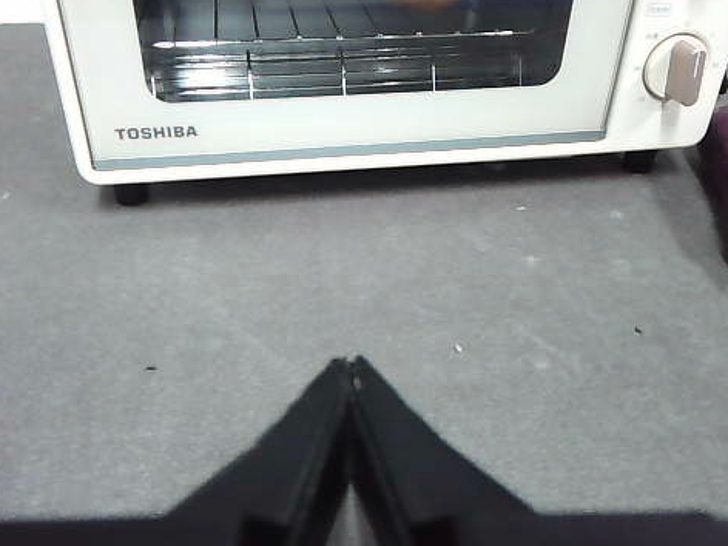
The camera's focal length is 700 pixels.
Prompt: Could you check which is nearer to the camera, the grey table near (73, 329) or the cream oven near (366, 136)?
Response: the grey table

Prompt: Could you check which is nearer to the camera, the spot at (542, 340) or the spot at (375, 463)?
Response: the spot at (375, 463)

Prompt: Could you check which is nearer to the camera, the spot at (33, 176) or the spot at (113, 74)?
Response: the spot at (113, 74)

Prompt: Could you check which is nearer to the camera, the spot at (51, 153) or the spot at (411, 258)?
Response: the spot at (411, 258)

Prompt: So how far away from us is the spot at (182, 337) in this picture, in cm?
Response: 31.5 cm

Prompt: How far does the spot at (182, 337) sit from the grey table near (73, 329), in cm?
Response: 5.0 cm

Prompt: In the actual world, the spot at (51, 153) is how far from the cream oven near (366, 136), in cm?
Response: 22.2 cm

